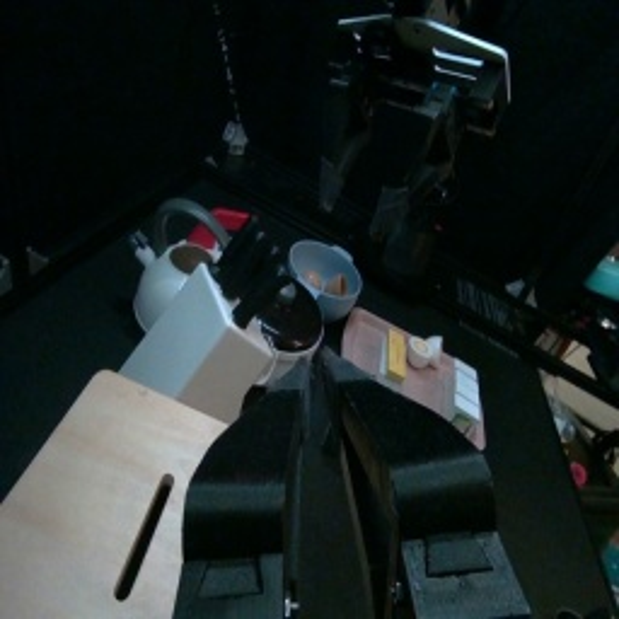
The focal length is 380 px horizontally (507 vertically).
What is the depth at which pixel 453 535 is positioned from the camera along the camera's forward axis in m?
0.07

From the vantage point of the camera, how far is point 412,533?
2.77 inches

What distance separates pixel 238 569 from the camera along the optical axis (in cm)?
7.0

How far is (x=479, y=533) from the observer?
0.230 feet

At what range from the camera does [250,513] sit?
0.231 ft

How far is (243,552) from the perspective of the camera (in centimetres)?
7.0
